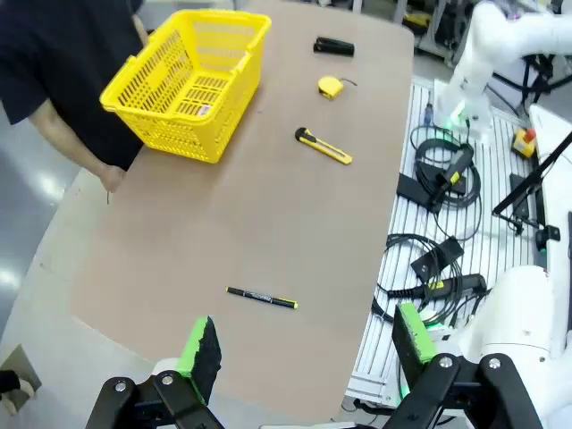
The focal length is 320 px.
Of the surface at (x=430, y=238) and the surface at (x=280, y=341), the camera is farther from the surface at (x=430, y=238).
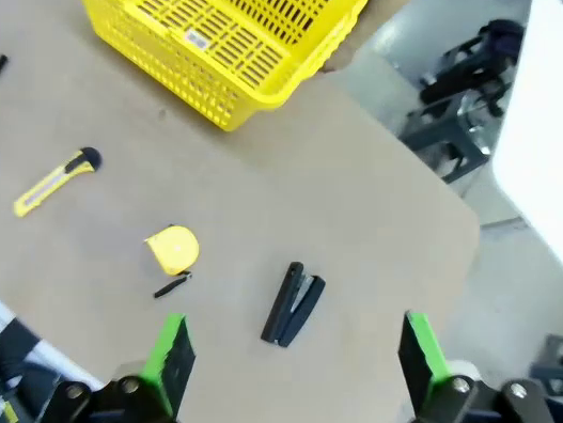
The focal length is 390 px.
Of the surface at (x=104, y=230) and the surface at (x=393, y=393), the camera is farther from the surface at (x=393, y=393).
